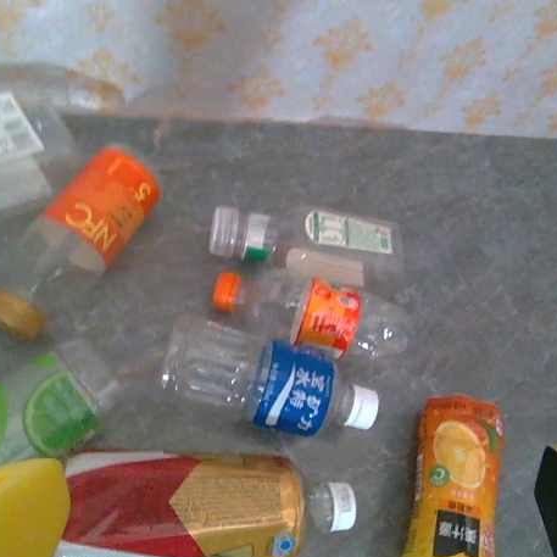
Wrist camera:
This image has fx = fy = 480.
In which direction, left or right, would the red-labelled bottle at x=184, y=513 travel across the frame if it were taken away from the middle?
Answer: Left.
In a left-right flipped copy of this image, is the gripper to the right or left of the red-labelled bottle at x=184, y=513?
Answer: Left.
